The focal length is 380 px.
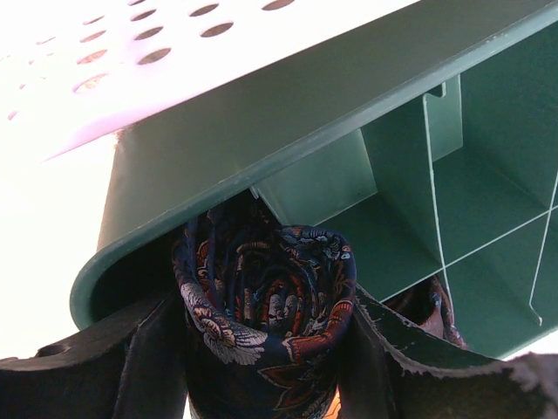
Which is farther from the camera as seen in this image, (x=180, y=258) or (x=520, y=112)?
(x=520, y=112)

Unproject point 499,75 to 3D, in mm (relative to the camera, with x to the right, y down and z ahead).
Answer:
(99, -60, 167)

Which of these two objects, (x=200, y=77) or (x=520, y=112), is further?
(x=520, y=112)

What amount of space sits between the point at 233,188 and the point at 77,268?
5.70 inches

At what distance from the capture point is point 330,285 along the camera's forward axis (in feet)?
0.395

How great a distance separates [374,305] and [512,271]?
196 millimetres

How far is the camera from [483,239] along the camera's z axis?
7.09 inches

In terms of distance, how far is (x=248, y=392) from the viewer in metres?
0.096

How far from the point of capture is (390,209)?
213 millimetres

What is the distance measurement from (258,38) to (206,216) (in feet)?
0.201

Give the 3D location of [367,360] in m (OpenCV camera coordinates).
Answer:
(0.018, 0.031, 0.078)

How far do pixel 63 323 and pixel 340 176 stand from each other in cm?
18.2

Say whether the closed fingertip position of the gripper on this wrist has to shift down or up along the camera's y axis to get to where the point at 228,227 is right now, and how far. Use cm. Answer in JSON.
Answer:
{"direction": "up", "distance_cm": 1.9}

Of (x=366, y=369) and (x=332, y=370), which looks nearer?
(x=366, y=369)

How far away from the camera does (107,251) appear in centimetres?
9.4

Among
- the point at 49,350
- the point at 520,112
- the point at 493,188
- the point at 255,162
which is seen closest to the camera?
the point at 49,350

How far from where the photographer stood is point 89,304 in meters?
0.098

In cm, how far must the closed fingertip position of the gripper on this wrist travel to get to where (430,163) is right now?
7.8

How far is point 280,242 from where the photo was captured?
0.126m

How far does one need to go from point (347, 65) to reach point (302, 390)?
8.7 centimetres

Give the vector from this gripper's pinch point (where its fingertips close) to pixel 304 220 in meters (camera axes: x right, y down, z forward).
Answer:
(0.021, -0.019, 0.076)

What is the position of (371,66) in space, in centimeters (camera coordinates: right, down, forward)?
(2.4, -3.7, 9.7)

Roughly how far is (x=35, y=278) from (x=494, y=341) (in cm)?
28.2

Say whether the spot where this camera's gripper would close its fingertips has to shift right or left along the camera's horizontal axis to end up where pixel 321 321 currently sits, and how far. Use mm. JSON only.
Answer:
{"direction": "right", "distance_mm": 18}

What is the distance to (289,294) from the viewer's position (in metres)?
0.119

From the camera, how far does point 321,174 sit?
0.207 metres

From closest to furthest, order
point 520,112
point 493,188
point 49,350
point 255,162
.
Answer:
point 49,350 < point 255,162 < point 520,112 < point 493,188
